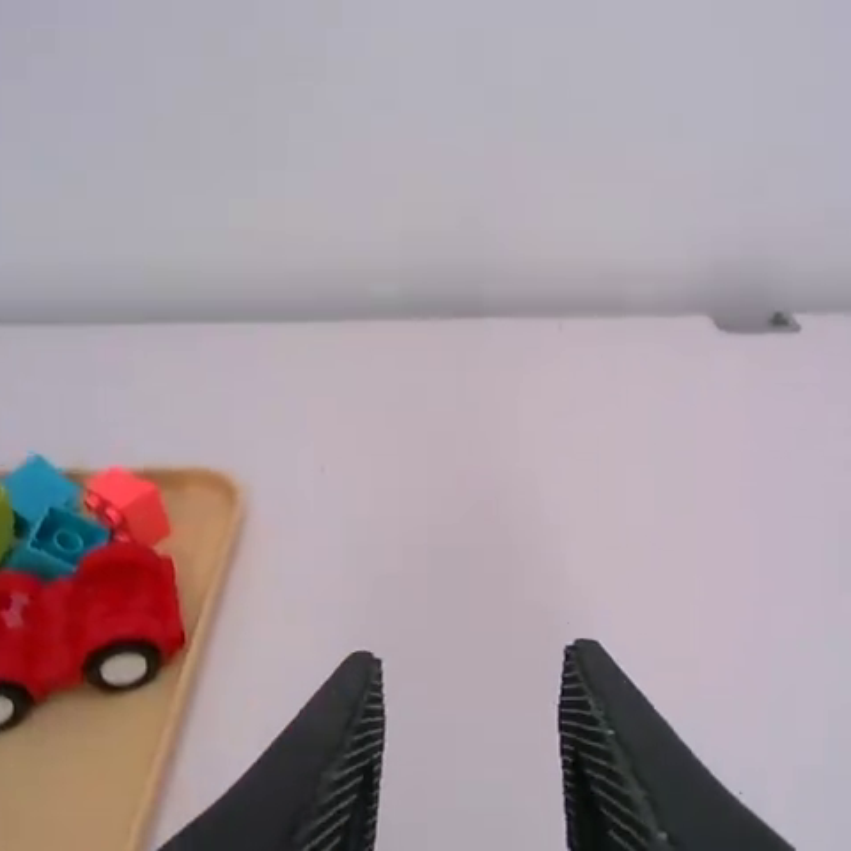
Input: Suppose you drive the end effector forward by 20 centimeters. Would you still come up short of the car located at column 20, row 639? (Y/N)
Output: N
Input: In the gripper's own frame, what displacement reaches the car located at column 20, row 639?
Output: The gripper should go 17.6 centimeters left, 11.8 centimeters down and 13.5 centimeters forward.
